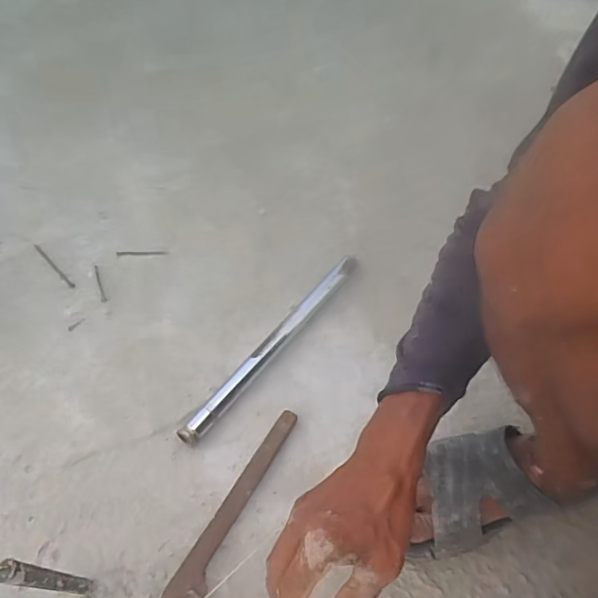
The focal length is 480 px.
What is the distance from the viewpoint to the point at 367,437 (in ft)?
1.180

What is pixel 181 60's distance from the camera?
114.6cm

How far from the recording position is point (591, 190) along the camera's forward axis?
188 mm

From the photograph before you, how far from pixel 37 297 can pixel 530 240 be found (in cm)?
65.2

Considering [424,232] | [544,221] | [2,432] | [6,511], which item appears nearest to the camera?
[544,221]

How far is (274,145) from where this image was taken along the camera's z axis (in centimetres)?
90.0

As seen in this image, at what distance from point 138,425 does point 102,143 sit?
544mm

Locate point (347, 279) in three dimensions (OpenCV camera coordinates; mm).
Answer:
(67, -23, 698)

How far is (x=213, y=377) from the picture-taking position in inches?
23.95

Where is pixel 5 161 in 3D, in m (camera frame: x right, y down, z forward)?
(-0.526, -0.242, 0.855)

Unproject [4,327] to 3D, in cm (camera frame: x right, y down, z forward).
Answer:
(-39.4, 4.0, 61.2)

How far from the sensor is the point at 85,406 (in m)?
0.560

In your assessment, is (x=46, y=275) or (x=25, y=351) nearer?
(x=25, y=351)

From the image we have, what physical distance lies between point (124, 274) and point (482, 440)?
52.8 cm

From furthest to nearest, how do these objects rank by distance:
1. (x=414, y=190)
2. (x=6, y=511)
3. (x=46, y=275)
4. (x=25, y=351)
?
(x=414, y=190) → (x=46, y=275) → (x=25, y=351) → (x=6, y=511)

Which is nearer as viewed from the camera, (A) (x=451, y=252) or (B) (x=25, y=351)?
(A) (x=451, y=252)

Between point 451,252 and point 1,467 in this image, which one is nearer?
point 451,252

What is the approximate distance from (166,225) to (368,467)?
1.808 feet

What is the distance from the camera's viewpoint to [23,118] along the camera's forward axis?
891 millimetres

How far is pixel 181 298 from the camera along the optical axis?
68.2cm

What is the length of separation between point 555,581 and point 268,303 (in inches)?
18.44

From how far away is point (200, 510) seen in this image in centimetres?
49.7

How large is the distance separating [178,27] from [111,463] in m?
0.868
